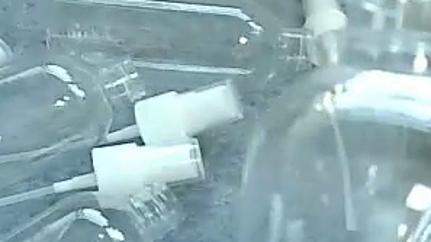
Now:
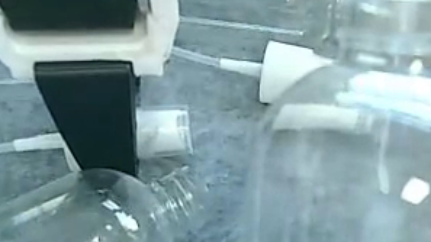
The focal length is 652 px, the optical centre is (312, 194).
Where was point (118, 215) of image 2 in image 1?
[107, 230]
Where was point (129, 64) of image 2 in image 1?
moved
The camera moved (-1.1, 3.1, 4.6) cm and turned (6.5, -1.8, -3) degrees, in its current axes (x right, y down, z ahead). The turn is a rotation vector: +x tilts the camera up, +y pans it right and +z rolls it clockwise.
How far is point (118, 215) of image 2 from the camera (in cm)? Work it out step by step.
In image 1: (107, 230)
Lens distortion: small
Corrected for the turn = (107, 230) rotated by (-6.5, 1.8, 3) degrees = (123, 294)
Disparity in y = 294 - 215 = 79 px
Pixels from centre = 294 - 194 = 100 px
Depth = (focal length * move down - pixels from centre * move ahead) / disparity = (652 * 3.1 - 100 * 4.6) / 79 = (2021.2 - 460) / 79 = 1561.2 / 79 = 19.8 cm
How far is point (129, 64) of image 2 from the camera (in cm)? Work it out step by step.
In image 1: it moved, so can't triangulate
Estimated depth: about 15.9 cm
